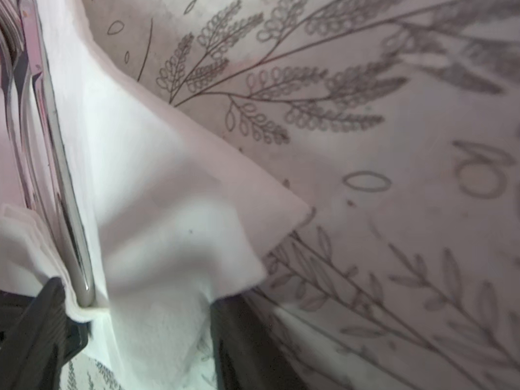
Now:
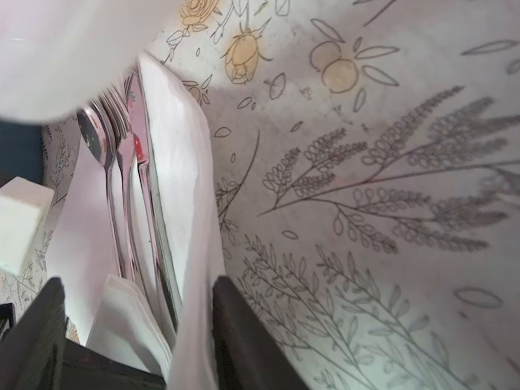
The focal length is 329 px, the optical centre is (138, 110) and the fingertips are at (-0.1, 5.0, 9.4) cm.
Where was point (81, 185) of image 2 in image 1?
out of view
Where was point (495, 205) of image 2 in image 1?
[395, 70]
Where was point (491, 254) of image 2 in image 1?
[385, 129]
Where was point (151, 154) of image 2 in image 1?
[45, 65]
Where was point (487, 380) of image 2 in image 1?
[367, 269]
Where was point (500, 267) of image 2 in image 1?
[393, 143]
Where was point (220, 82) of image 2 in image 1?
out of view
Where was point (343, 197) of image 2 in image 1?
[236, 85]
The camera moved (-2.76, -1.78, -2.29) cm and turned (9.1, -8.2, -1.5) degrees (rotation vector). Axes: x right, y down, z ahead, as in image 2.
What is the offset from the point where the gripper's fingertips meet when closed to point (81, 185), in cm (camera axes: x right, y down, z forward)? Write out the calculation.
Match in image 1: out of view, so can't triangulate
Estimated depth ≈ 24.8 cm
Right of the camera ≈ -4.3 cm
Down from the camera ≈ 5.3 cm
Offset = (right, down, depth) - fingertips = (-4.3, 5.3, 24.8) - (-0.1, 5.0, 9.4) = (-4.2, 0.3, 15.4) cm
Between the fingers? no
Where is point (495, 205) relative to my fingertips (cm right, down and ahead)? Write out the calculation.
Match in image 1: (395, 70)
Lens distortion: small, but non-square pixels can throw off triangulation
Estimated depth ≈ 7.9 cm
Right of the camera = (x - centre x) · depth / focal length = (495 - 138) · 7.9 / 329 = 8.6 cm
Down from the camera = (y - centre y) · depth / focal length = (205 - 110) · 7.9 / 329 = 2.3 cm
Offset = (right, down, depth) - fingertips = (8.6, 2.3, 7.9) - (-0.1, 5.0, 9.4) = (8.7, -2.7, -1.5) cm
Between the fingers? no
